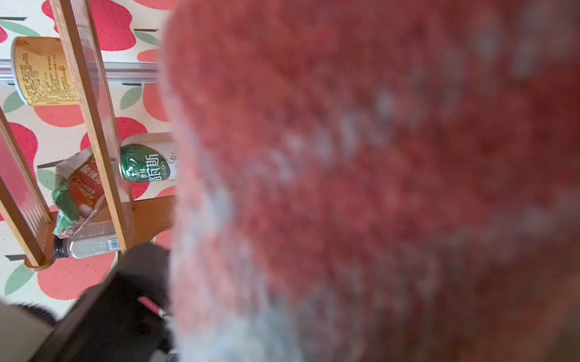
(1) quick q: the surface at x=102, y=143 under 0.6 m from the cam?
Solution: Yes.
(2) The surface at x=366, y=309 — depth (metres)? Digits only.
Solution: 0.062
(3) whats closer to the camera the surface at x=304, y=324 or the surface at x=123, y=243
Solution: surface at x=304, y=324
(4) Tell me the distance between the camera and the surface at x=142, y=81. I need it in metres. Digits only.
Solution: 0.833
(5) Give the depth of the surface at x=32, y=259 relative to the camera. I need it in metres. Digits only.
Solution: 0.627
